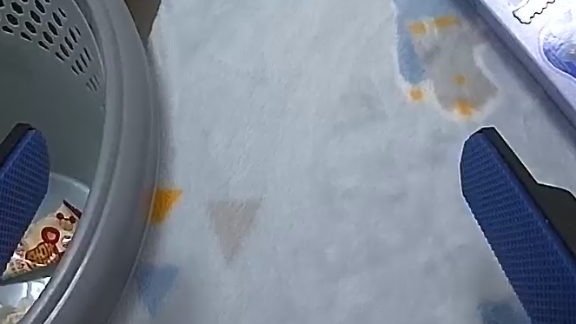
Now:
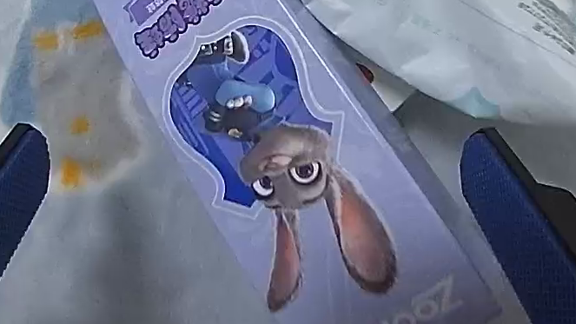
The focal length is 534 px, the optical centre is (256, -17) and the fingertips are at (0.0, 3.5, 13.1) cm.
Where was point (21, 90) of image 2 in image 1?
[412, 59]
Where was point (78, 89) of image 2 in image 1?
[450, 58]
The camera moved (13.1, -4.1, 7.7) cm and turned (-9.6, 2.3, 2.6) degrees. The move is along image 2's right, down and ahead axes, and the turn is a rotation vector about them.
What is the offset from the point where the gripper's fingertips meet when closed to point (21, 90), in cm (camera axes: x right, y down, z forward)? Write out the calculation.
In image 1: (412, 59)
Lens distortion: too large to triangulate
Depth by eye ≈ 15.0 cm
Right of the camera ≈ -7.2 cm
Down from the camera ≈ 3.3 cm
From the fingertips = (right, down, depth) − fingertips = (-7.2, 3.3, 15.0) − (0.0, 3.5, 13.1) = (-7.2, -0.2, 1.9) cm
Between the fingers? no
